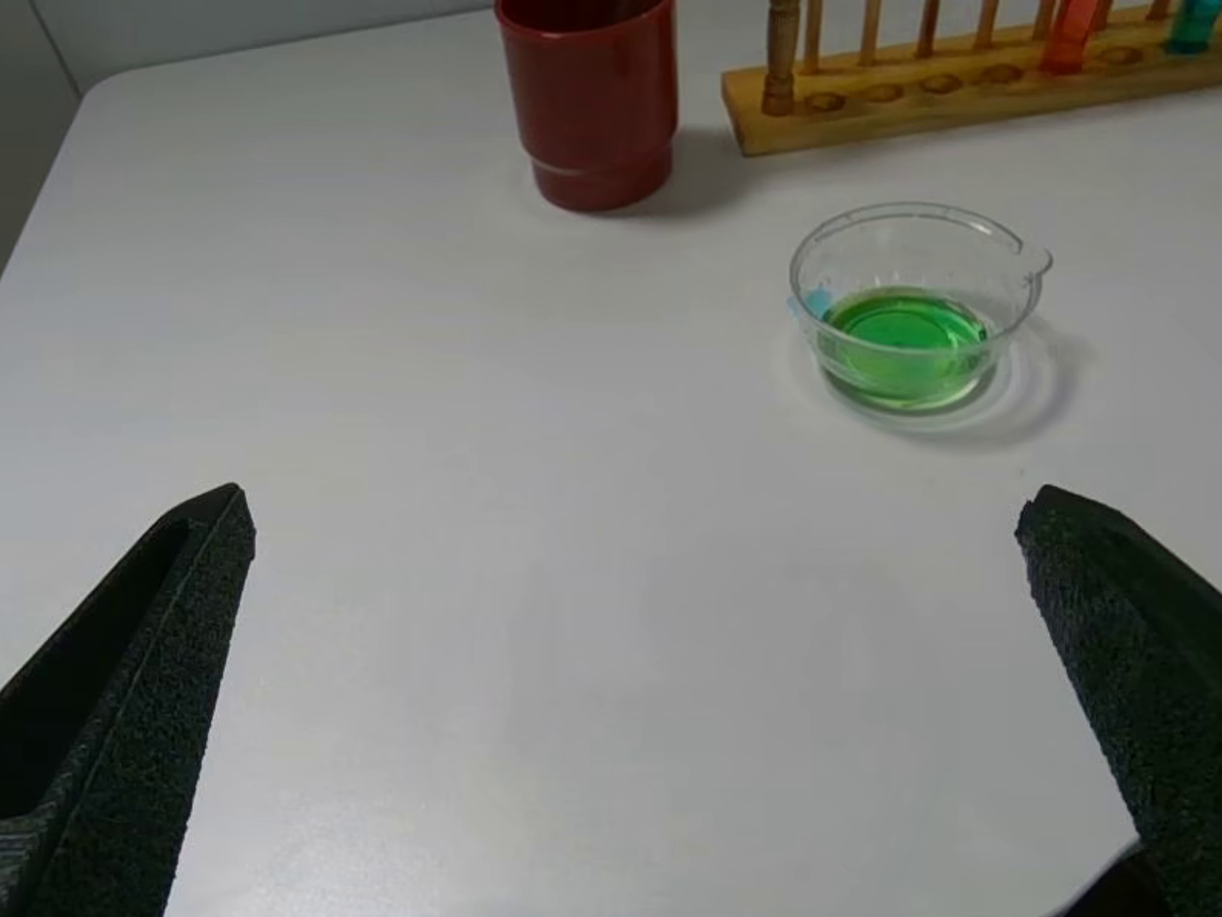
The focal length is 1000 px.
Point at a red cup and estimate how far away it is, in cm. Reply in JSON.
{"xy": [588, 48], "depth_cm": 42.3}
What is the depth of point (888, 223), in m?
0.412
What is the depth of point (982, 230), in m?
0.400
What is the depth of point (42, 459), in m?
0.437
